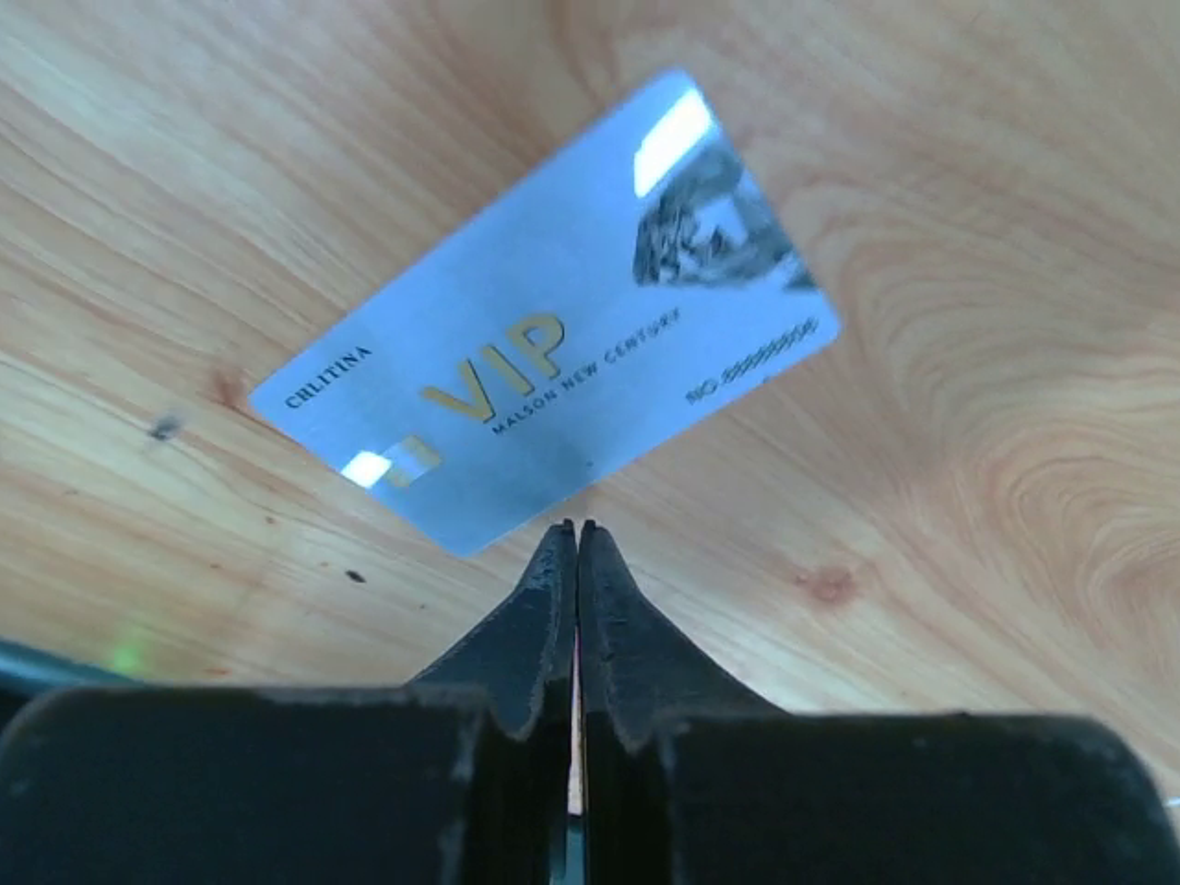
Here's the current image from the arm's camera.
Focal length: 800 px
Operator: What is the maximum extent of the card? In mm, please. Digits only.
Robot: 85
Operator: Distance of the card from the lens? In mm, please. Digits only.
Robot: 126
